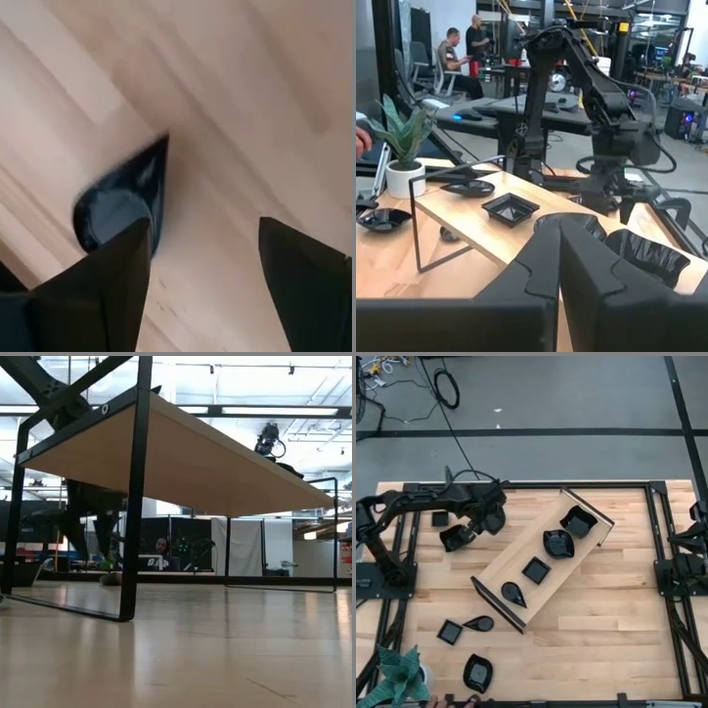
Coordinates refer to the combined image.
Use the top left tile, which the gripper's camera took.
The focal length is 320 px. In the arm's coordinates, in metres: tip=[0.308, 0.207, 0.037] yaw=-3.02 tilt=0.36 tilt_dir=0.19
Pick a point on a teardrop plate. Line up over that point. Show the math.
Teardrop plate: pixel (119, 200)
Where the gripper would land: (235, 185)
Offset right in the image: about -0.056 m
Offset up in the image: about -0.010 m
Image right, in the arm's axes = (cos(yaw), sin(yaw)) = (cos(-3.02), sin(-3.02)) = (-0.993, -0.121)
Image up, in the arm's axes = (-sin(yaw), cos(yaw)) = (0.121, -0.993)
Move = offset right * image right + offset up * image up = -0.056 * (-0.993, -0.121) + (-0.010) * (0.121, -0.993) = (0.054, 0.017) m
Target = tip + move = (0.308, 0.207) + (0.054, 0.017) = (0.362, 0.224) m
Distance to move = sqrt(0.054^2 + 0.017^2) = 0.057 m
Lined up already (within 0.02 m)? 0.057 >= 0.02, so no
